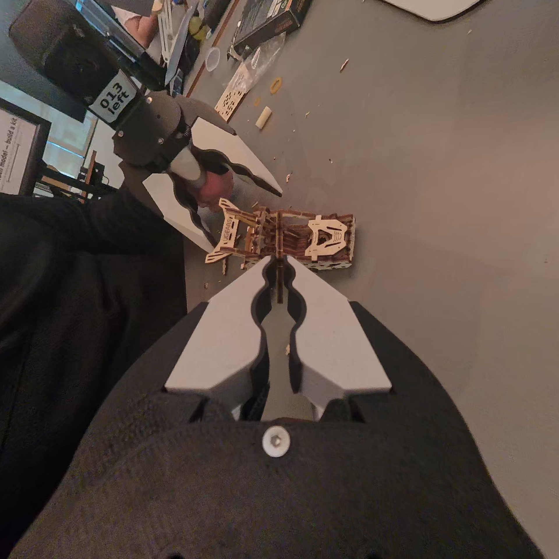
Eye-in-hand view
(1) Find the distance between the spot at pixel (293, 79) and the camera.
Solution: approximately 29 cm
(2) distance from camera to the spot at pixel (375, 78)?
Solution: approximately 20 cm
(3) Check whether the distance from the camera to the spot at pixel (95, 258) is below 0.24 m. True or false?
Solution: false
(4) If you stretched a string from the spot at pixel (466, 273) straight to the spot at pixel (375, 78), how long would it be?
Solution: approximately 19 cm
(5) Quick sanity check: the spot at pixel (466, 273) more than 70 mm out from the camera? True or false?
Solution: true
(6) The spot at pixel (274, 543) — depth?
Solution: approximately 4 cm
